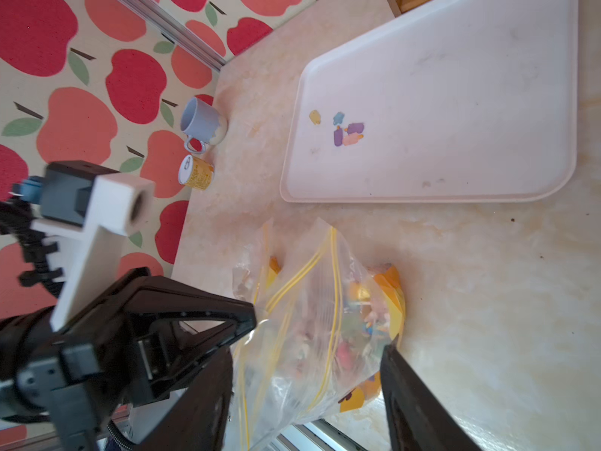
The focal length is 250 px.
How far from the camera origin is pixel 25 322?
0.499 ft

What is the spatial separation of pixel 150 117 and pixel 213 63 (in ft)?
0.881

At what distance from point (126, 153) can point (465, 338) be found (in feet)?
2.659

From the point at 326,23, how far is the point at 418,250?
46.3cm

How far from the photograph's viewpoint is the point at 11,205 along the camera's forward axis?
146mm

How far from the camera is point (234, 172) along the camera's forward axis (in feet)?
2.014

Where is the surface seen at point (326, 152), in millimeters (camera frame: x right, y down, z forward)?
(44, -116, 423)

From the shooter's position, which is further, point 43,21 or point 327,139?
point 43,21

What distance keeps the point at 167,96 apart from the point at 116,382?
800 millimetres

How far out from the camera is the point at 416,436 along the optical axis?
6.9 cm

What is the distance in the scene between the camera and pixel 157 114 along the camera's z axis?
722mm

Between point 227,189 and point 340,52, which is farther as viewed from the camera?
point 227,189

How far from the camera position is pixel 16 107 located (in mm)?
525

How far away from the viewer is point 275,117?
1.791 ft

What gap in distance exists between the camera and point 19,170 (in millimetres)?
536

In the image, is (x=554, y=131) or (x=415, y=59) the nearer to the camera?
(x=554, y=131)

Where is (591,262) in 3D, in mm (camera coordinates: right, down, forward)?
(242, 29, 208)

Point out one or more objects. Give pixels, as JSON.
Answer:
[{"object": "bag", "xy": [311, 312]}]
